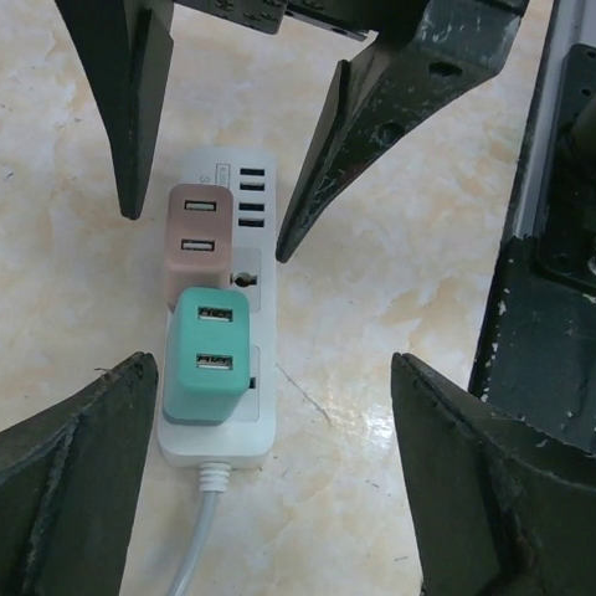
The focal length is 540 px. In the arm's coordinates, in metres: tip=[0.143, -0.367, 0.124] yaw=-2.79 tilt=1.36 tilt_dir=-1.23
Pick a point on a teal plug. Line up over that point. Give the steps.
Teal plug: at (206, 350)
Where the gripper would land: (261, 436)
Gap right in the image ≈ -0.020 m
Gap up in the image ≈ 0.017 m
Image right, in the arm's axes = (cos(yaw), sin(yaw)) = (cos(-2.79), sin(-2.79)) = (-0.939, -0.344)
Image up, in the arm's axes = (-sin(yaw), cos(yaw)) = (0.344, -0.939)
Move = gap right × image right + gap up × image up = -0.020 × (-0.939, -0.344) + 0.017 × (0.344, -0.939) = (0.025, -0.009) m
Goal = tip + move = (0.143, -0.367) + (0.025, -0.009) = (0.168, -0.376) m
Length of the move = √(0.025² + (-0.009)²) = 0.027 m
Lined up before moving (within 0.02 m)? 0.027 ≥ 0.02, so no
